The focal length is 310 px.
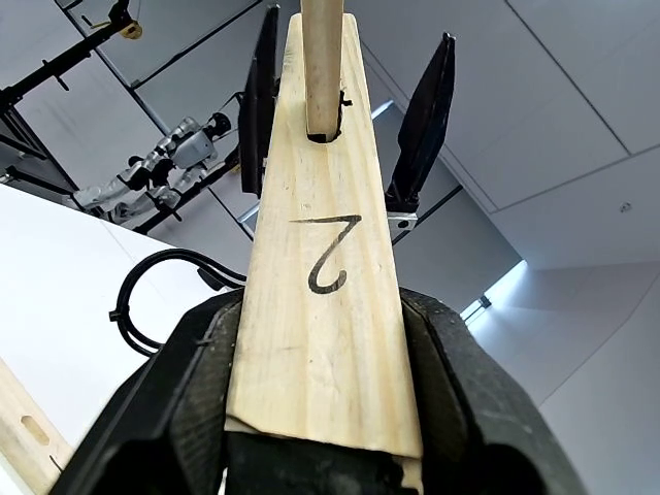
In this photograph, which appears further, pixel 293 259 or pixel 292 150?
pixel 292 150

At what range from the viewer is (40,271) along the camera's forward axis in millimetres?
459

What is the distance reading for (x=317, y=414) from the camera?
0.064m

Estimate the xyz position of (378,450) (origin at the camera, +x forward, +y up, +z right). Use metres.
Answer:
(0.062, -0.035, 0.010)

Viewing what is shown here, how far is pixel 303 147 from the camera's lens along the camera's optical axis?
11.6 centimetres

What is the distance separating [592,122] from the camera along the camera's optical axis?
156.1cm

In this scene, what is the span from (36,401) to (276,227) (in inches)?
15.30

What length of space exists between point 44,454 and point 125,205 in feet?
7.113

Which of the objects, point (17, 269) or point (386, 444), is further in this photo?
point (17, 269)

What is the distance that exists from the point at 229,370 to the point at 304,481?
0.030 meters

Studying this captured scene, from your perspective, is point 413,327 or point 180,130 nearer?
point 413,327

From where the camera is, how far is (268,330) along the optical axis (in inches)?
2.95

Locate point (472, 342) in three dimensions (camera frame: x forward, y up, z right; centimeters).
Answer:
(6.5, -1.5, 3.0)

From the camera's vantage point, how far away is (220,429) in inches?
2.55

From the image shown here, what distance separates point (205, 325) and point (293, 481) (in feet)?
0.129

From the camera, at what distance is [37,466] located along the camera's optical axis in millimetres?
252

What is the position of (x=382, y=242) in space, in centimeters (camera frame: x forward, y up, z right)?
(9.3, 0.8, 1.6)

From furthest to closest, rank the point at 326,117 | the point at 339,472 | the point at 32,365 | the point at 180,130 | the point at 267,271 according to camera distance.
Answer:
the point at 180,130 → the point at 32,365 → the point at 326,117 → the point at 267,271 → the point at 339,472

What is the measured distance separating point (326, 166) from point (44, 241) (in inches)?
24.61

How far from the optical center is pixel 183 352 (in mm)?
61

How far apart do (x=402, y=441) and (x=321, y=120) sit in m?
0.105

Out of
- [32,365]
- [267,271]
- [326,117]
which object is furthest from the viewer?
[32,365]

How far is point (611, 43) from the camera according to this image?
1.286m
